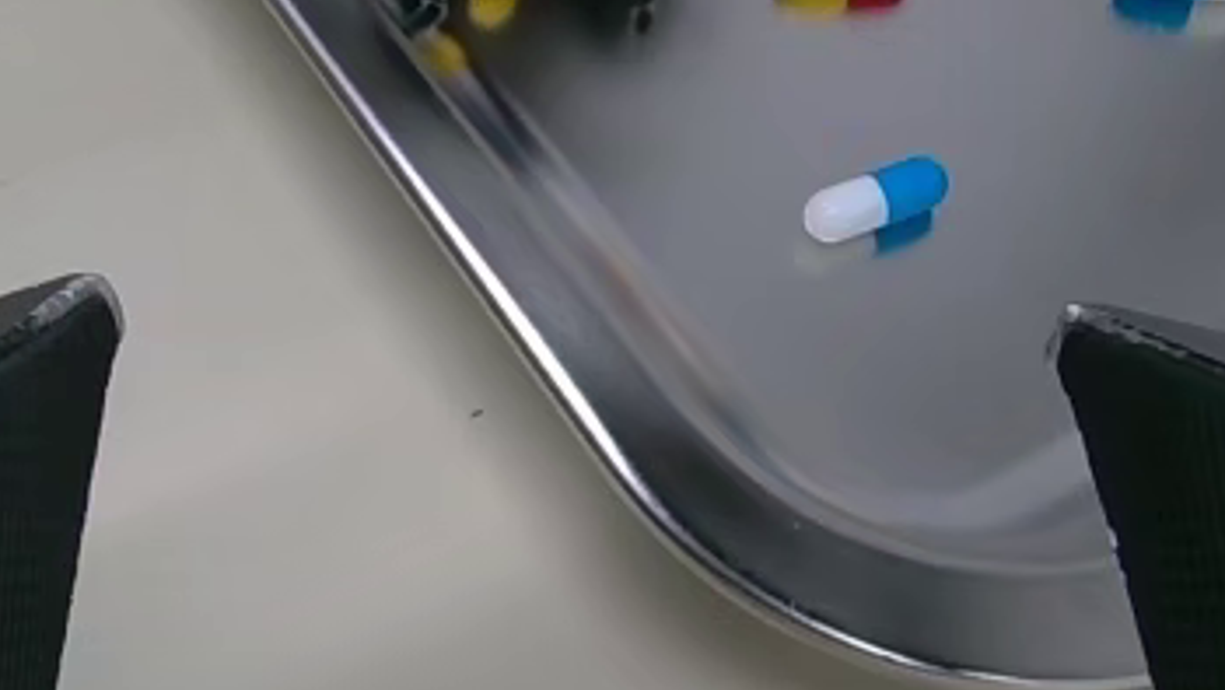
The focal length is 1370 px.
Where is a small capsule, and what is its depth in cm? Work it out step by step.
Position in the image: (911, 187)
Opposite edges: (805, 226), (947, 174)
Apparent size = √((947 - 805)² + (226 - 174)²) = 151 px
Physical size ≈ 2.1 cm
Distance = focal length · physical size / apparent size = 1370 · 2.1 / 151 = 19.1 cm
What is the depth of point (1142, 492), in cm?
9.1
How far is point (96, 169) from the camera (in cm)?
19.4
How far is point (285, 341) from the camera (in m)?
0.177
